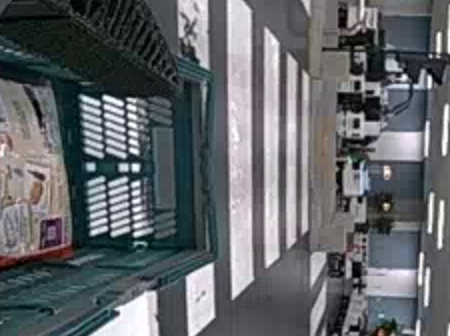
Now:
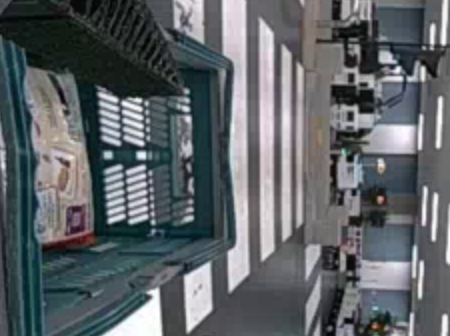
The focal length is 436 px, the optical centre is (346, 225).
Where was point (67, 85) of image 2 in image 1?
[43, 97]
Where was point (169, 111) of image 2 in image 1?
[151, 123]
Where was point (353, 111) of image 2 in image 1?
[359, 118]
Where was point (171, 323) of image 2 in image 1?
[173, 329]
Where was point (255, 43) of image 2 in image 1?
[260, 52]
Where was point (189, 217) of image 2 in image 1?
[171, 229]
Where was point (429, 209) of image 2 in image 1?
[435, 216]
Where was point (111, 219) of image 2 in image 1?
[93, 231]
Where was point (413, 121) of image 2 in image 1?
[419, 128]
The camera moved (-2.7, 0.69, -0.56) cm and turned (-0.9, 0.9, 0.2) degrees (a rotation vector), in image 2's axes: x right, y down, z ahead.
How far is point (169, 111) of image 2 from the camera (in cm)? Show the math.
Same point in image 1: (151, 123)
Lens distortion: small
Without the rotation = (151, 123) rotated by (0.9, -0.9, -0.2) degrees = (142, 116)
Disparity in x = 142 - 169 = -27 px
Pixels from centre = 142 - 346 = -204 px
Depth = (focal length * move right - pixels from centre * move ahead) / disparity = (436 * (-2.7) - (-204) * (-0.56)) / (-27) = (-1177.2 - 114.24) / (-27) = -1291.44 / (-27) = 47.8 cm
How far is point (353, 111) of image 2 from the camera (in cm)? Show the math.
Same point in image 1: (359, 118)
Lens distortion: small
Without the rotation = (359, 118) rotated by (0.9, -0.9, -0.2) degrees = (352, 111)
Disparity in x = 352 - 353 = -1 px, too small to triangulate
Depth ~ 915.3 cm
